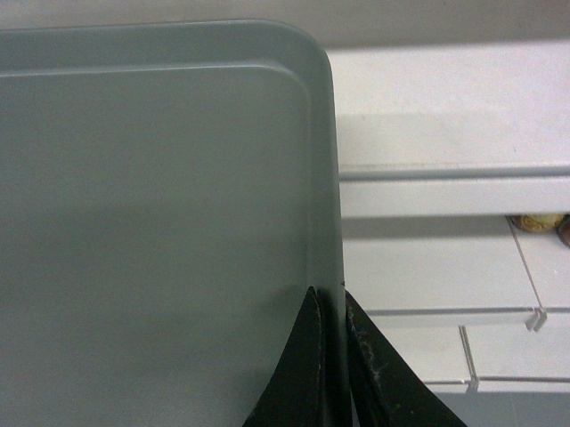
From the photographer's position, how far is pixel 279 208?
0.120 meters

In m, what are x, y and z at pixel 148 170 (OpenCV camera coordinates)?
(-0.053, -0.019, 0.131)

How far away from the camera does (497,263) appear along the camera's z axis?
533 millimetres

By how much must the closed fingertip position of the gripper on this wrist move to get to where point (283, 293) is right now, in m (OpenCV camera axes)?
(-0.011, -0.001, 0.006)

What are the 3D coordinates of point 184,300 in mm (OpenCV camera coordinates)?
(-32, 24, 106)

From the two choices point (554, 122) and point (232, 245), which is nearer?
point (232, 245)

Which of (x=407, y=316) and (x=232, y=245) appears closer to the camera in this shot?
(x=232, y=245)

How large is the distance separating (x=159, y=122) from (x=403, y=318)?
1.490ft

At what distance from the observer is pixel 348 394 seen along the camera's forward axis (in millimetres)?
84

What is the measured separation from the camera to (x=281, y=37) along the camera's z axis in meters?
0.143

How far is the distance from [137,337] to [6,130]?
0.112 m

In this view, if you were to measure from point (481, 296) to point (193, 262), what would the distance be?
20.05 inches

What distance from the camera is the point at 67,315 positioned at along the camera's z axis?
0.106m

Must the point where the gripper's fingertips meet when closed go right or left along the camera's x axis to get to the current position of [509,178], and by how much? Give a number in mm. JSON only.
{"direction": "right", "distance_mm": 143}

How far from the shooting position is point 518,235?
556 millimetres

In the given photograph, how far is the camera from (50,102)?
153mm

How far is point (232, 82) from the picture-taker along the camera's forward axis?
0.151 metres

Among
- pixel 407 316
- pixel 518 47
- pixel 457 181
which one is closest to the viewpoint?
pixel 457 181

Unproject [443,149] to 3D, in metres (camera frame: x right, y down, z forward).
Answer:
(0.109, -0.052, 0.256)

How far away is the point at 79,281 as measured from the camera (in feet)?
0.363

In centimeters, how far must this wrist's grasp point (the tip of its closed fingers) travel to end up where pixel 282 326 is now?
1.4

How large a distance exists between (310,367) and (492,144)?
24.8 centimetres

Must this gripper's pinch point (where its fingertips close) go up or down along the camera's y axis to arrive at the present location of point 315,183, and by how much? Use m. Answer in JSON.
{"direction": "up", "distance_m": 0.036}

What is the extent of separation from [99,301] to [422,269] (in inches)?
19.73

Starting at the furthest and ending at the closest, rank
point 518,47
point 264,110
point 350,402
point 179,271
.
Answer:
point 518,47, point 264,110, point 179,271, point 350,402

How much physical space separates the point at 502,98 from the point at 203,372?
0.305 meters

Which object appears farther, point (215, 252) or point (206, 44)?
point (206, 44)
